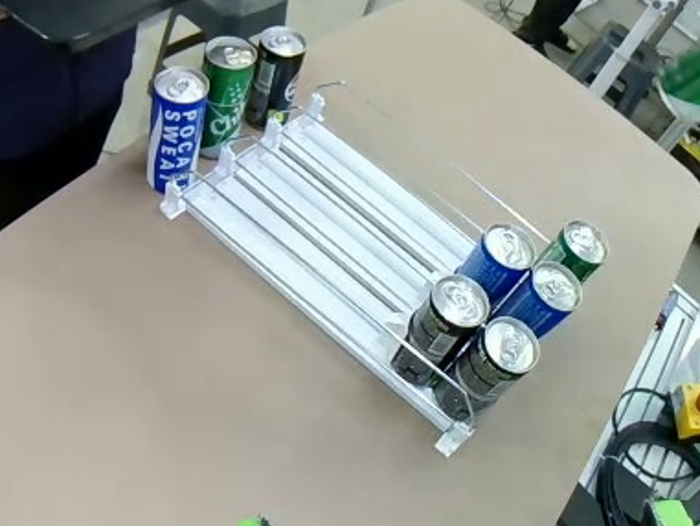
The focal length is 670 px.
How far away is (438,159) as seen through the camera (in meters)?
0.831

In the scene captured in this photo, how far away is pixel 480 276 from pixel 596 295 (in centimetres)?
26.9

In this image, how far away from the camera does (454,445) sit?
59.5 cm

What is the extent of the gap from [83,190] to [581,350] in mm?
572

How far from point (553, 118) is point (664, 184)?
207 millimetres

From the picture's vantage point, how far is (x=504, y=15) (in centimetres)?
286.5

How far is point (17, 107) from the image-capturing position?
0.747 meters

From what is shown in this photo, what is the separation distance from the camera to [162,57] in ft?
6.398

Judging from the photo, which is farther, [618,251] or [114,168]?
[618,251]

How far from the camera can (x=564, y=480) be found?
617 mm

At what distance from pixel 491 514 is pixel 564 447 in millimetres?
119

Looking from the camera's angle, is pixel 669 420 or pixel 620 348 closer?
pixel 620 348

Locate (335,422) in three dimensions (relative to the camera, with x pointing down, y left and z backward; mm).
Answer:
(143, 14, -589)

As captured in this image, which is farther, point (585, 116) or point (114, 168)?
point (585, 116)

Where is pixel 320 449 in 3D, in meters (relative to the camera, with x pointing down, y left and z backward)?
(0.163, 0.027, -0.570)

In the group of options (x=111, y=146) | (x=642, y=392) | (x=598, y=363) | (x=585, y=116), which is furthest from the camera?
(x=111, y=146)

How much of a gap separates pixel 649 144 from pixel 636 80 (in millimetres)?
1528

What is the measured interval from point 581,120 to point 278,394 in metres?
0.684

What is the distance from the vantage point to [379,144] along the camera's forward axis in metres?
0.818

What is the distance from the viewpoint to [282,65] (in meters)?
0.700

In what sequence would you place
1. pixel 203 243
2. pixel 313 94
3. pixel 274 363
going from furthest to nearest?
pixel 313 94
pixel 203 243
pixel 274 363

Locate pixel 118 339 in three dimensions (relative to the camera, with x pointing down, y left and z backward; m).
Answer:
(0.065, 0.210, -0.576)

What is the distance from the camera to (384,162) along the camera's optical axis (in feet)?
2.628
